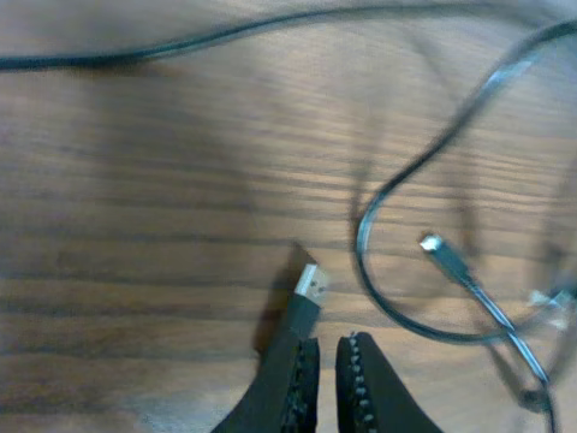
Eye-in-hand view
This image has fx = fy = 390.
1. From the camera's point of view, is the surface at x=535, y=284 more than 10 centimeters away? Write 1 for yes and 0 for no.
1
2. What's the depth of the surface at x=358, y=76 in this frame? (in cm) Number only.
19.4
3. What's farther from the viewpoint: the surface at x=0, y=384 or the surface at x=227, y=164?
surface at x=227, y=164
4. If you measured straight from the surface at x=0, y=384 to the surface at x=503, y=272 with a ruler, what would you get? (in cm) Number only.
22.2
